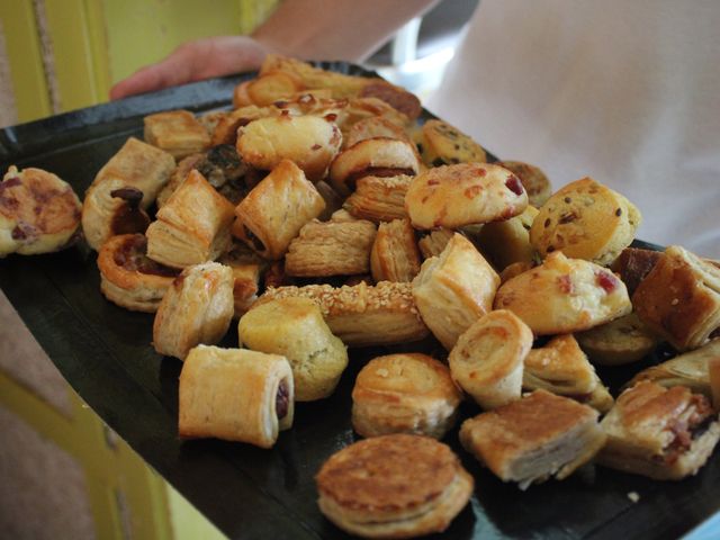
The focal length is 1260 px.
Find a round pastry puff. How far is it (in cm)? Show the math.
Location: (564, 296)
Endpoints: (495, 297), (627, 295)
Apparent size = √((627 - 495)² + (297 - 295)²) = 132 px
True size ≈ 4.5 cm
Depth = focal length · true size / apparent size = 1260 · 4.5 / 132 = 43.0 cm
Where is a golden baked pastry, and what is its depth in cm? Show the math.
Location: (534, 438)
Endpoints: (462, 444), (603, 433)
Apparent size = √((603 - 462)² + (444 - 433)²) = 141 px
True size ≈ 4.5 cm
Depth = focal length · true size / apparent size = 1260 · 4.5 / 141 = 40.2 cm
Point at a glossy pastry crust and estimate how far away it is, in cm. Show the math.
Location: (235, 395)
Endpoints: (180, 389), (294, 402)
Apparent size = √((294 - 180)² + (402 - 389)²) = 115 px
True size ≈ 3.8 cm
Depth = focal length · true size / apparent size = 1260 · 3.8 / 115 = 41.6 cm
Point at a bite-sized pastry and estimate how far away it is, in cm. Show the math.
Location: (362, 311)
Endpoints: (266, 290), (425, 326)
Apparent size = √((425 - 266)² + (326 - 290)²) = 163 px
True size ≈ 5.9 cm
Depth = focal length · true size / apparent size = 1260 · 5.9 / 163 = 45.6 cm
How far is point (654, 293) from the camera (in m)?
0.451
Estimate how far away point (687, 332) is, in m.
0.444
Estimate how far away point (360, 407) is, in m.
0.422
